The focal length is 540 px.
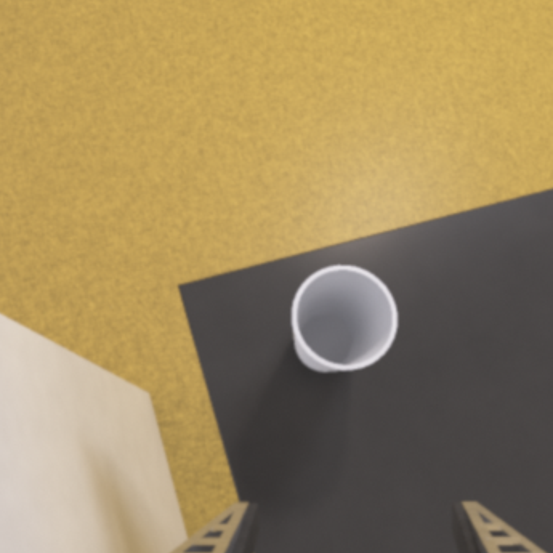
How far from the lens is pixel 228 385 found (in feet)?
1.526

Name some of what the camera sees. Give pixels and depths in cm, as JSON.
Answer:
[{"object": "cup", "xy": [342, 319], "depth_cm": 48.1}]

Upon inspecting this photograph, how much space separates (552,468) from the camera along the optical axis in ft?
1.501

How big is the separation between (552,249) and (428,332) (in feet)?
0.533

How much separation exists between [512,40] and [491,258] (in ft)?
4.090

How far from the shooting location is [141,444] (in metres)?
0.894

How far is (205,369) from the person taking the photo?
1.536ft

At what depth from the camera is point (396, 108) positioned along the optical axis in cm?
140.0

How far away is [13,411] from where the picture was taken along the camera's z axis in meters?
0.425

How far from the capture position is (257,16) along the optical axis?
1450mm

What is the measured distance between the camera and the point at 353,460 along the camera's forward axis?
451mm

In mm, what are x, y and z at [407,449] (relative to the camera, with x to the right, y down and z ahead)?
(116, 153, 456)

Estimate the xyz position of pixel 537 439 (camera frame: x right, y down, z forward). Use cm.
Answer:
(24.1, 15.1, 46.5)
